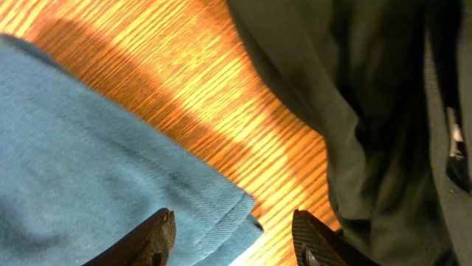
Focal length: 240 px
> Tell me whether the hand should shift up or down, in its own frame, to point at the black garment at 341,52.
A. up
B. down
A
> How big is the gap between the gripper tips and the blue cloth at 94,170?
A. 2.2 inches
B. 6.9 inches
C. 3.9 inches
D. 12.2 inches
C
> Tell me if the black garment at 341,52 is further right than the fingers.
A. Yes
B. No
A
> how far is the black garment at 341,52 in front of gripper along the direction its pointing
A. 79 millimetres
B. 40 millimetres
A
